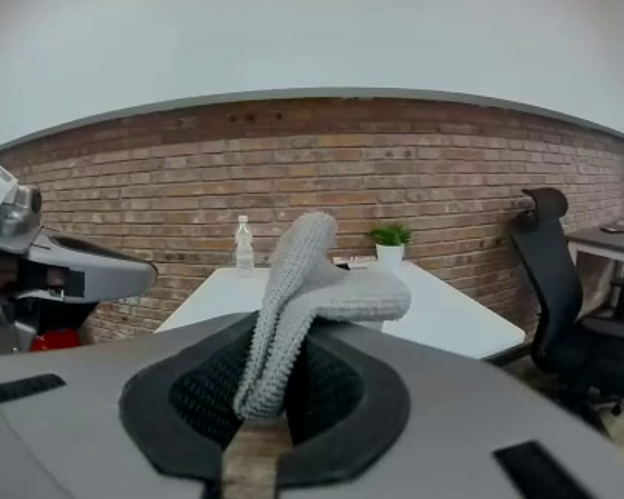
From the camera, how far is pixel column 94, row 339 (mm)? About 1015mm.
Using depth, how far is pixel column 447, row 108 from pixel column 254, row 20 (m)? About 0.909m.
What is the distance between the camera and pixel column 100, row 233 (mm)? About 876mm.
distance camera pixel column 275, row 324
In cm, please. About 9.4cm.
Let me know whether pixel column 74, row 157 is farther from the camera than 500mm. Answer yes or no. Yes.
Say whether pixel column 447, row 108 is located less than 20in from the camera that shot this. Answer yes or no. No.
